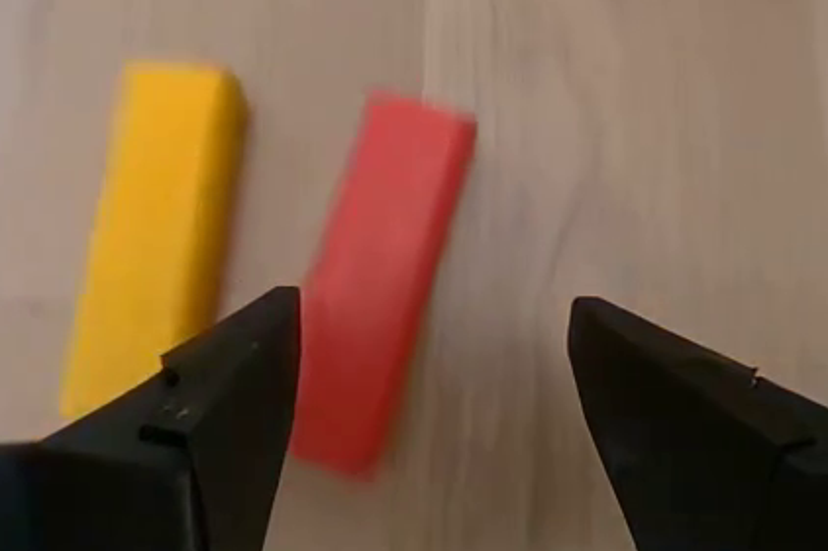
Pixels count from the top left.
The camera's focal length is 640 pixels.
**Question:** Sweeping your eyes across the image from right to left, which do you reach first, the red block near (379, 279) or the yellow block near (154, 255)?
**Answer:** The red block.

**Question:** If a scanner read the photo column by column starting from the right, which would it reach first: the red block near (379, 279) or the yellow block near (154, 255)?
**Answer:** The red block.

